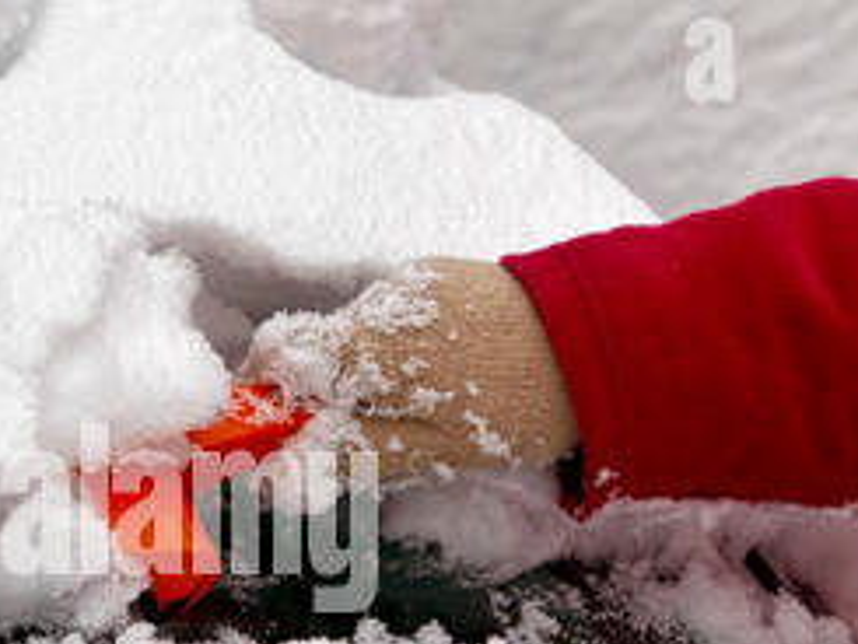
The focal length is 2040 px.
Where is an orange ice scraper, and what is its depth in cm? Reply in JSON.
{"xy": [176, 512], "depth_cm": 76.8}
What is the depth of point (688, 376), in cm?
78.2
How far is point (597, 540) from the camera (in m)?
0.858
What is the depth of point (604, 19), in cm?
99.7
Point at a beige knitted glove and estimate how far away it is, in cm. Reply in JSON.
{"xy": [443, 369], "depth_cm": 78.2}
